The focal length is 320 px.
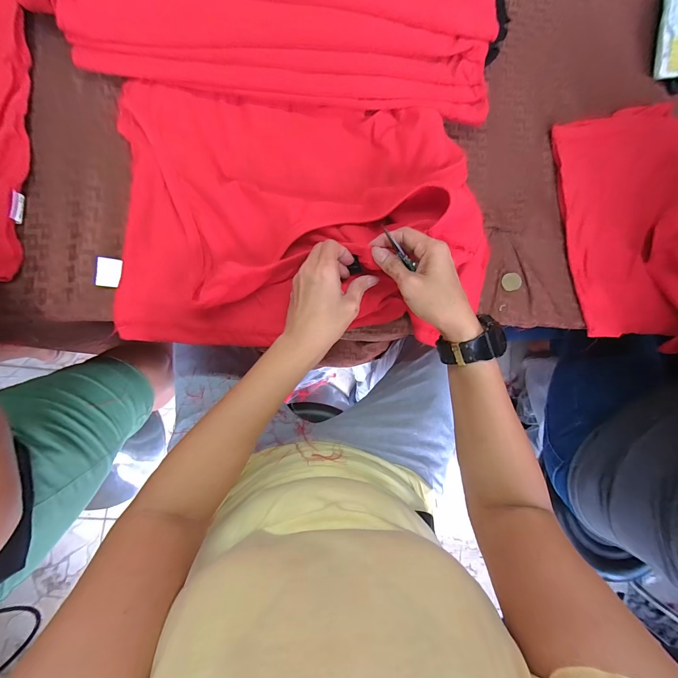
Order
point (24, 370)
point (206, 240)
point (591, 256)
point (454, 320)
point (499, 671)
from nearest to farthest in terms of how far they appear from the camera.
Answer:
point (499, 671), point (454, 320), point (206, 240), point (591, 256), point (24, 370)

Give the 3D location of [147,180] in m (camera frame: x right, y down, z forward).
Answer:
(-0.231, -0.192, 0.385)

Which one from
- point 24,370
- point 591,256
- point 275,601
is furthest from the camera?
point 24,370

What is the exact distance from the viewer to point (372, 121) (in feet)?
1.433

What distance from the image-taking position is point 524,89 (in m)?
0.499

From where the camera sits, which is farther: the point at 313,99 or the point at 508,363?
the point at 508,363

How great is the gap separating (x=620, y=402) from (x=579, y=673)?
0.550 metres

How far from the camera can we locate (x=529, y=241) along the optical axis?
0.482 m

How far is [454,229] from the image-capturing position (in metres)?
0.377

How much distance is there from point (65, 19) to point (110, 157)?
5.42 inches

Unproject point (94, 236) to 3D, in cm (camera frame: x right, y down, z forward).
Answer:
(-29.4, -12.4, 38.2)

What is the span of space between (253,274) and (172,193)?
14.9cm

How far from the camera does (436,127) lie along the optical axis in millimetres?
423

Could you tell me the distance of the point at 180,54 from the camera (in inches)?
15.87

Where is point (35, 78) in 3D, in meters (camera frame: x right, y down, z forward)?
(-0.369, -0.317, 0.386)

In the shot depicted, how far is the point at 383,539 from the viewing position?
27.9 cm

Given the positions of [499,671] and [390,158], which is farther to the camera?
[390,158]

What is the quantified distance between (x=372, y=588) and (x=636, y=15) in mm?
891

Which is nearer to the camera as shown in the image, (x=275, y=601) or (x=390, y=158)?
(x=275, y=601)

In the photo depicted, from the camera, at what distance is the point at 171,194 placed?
380 mm

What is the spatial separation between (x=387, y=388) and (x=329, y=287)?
298 mm

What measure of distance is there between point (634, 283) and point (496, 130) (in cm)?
32.2

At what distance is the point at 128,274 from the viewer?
37.7cm
